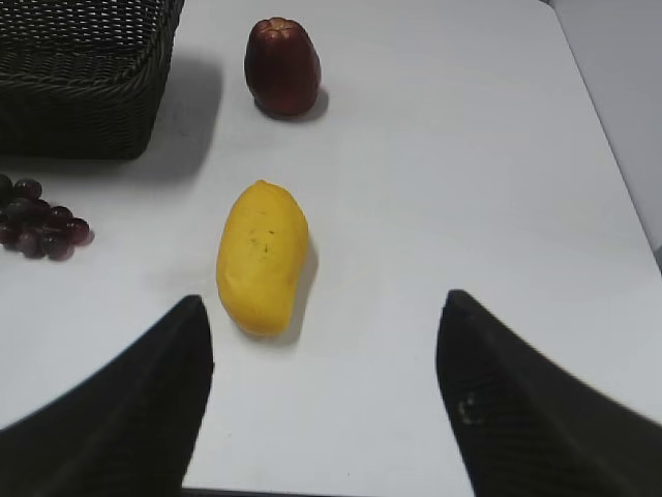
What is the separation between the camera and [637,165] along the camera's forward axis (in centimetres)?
43.5

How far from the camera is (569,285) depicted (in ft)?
1.234

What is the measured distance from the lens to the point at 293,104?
47.4 cm

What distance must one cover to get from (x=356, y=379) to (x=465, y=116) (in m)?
0.285

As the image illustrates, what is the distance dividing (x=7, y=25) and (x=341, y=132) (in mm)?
372

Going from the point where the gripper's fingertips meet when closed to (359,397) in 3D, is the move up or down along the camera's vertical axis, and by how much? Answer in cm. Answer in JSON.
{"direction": "down", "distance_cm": 8.3}

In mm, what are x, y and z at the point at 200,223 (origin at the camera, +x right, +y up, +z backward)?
(-109, 5, -415)

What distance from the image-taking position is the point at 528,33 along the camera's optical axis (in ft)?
1.933

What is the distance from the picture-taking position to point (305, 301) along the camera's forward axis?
37.3cm

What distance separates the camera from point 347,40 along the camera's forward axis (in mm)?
579

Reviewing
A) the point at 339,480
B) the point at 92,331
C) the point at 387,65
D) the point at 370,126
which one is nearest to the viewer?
the point at 339,480

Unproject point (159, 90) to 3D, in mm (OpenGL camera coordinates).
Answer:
(-157, 126, -462)

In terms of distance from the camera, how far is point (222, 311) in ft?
1.207

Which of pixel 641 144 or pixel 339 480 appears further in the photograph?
pixel 641 144

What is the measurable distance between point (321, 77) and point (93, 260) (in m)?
0.269

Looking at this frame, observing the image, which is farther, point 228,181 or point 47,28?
point 47,28

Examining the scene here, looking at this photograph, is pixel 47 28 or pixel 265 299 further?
pixel 47 28

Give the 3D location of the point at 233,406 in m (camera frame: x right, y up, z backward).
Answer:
(-0.065, -0.114, -0.330)

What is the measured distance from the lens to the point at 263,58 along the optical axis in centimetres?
45.3

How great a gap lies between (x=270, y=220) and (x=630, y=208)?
0.977ft

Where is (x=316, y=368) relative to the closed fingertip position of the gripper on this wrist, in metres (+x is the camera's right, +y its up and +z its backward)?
(-0.011, -0.068, -0.222)

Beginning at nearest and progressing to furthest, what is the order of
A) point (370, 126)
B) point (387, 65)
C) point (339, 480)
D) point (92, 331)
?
1. point (339, 480)
2. point (92, 331)
3. point (370, 126)
4. point (387, 65)

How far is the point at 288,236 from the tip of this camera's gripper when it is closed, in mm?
229

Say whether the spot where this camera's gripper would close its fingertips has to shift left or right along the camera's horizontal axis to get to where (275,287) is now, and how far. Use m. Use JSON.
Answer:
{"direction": "left", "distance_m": 0.036}

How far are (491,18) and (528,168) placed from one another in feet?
0.839

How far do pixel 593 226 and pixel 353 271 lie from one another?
0.197m

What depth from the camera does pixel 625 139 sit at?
45.7cm
